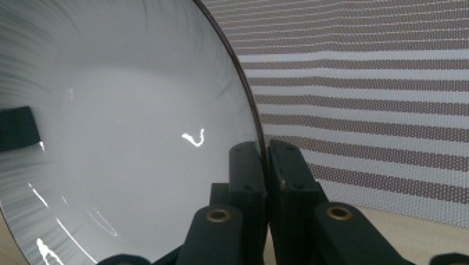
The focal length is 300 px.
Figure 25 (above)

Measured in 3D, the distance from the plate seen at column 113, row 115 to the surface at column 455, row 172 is 21.7 cm.
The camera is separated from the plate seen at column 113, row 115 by 16.9 cm.
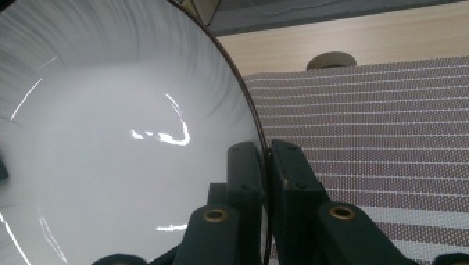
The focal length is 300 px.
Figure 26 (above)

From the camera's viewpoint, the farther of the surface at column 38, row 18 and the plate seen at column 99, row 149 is the plate seen at column 99, row 149.
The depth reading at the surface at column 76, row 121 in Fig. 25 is 17.7 cm.
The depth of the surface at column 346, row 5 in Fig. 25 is 33.4 cm.
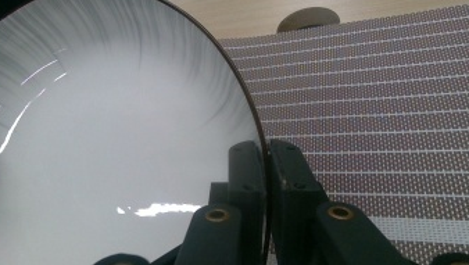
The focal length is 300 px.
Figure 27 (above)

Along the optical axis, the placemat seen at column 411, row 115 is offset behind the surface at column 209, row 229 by 11.5 cm.
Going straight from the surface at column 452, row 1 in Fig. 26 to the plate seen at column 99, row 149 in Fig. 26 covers 155.9 cm.
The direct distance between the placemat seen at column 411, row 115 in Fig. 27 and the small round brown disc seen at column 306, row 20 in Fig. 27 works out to 12.1 cm.
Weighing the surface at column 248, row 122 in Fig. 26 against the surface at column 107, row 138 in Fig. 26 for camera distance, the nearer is the surface at column 248, row 122 in Fig. 26.
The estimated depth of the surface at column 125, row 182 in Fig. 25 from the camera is 17.1 cm.
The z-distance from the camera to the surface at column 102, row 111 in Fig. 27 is 16.4 cm.
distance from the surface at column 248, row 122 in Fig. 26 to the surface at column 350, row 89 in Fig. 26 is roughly 20.7 cm
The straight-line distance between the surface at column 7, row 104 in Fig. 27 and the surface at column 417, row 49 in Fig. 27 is 25.3 cm.
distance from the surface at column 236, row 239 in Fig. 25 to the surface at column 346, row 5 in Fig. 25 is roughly 34.1 cm
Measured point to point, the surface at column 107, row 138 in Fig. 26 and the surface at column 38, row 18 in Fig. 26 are 6.4 cm apart.
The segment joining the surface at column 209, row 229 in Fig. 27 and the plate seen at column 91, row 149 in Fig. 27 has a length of 12.6 cm.
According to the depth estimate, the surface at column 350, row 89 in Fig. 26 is 28.9 cm from the camera.
